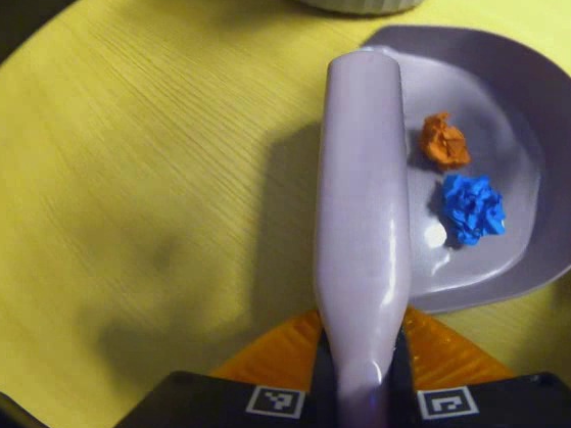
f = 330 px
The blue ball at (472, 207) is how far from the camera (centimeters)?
The depth is 15.9cm.
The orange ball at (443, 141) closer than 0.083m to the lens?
No.
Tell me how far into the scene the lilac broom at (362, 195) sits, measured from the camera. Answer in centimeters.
Roughly 11.1cm.
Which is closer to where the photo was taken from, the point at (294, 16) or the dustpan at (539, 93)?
The dustpan at (539, 93), it seems.
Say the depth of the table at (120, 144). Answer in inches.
It's about 8.0in away.
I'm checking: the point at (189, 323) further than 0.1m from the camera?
Yes.
